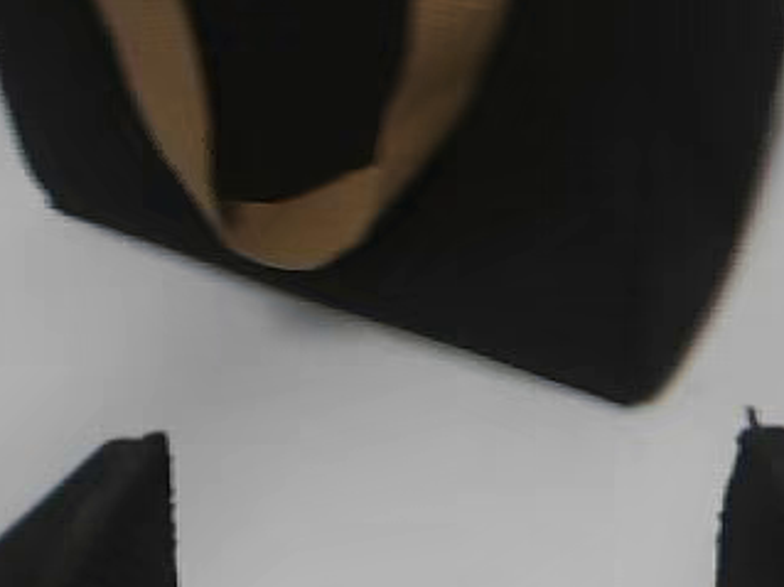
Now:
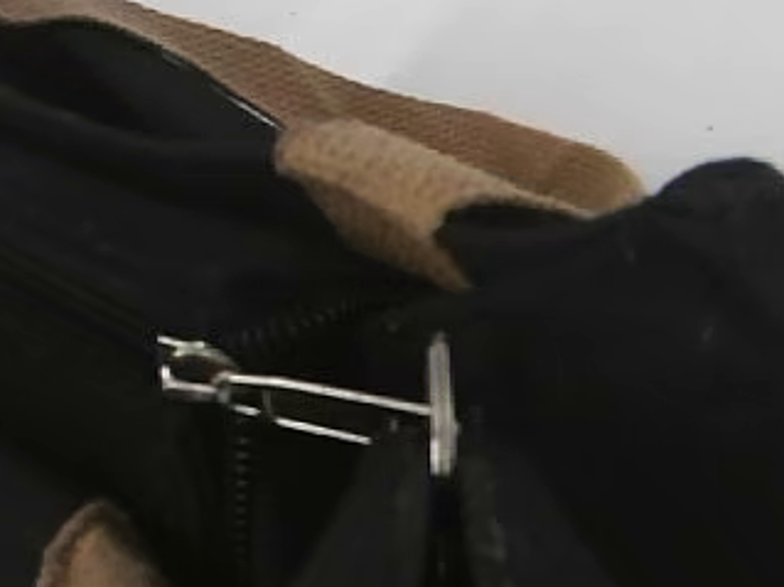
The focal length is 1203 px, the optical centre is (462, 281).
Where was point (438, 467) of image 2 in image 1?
on the gripper
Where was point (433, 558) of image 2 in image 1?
on the gripper
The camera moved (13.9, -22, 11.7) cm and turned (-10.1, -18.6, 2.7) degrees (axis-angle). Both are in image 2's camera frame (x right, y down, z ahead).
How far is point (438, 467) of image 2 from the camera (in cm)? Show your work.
In image 1: it moves with the camera, so can't triangulate
Estimated depth ≈ 10.8 cm
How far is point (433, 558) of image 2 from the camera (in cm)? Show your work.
In image 1: it moves with the camera, so can't triangulate
Estimated depth ≈ 9.7 cm
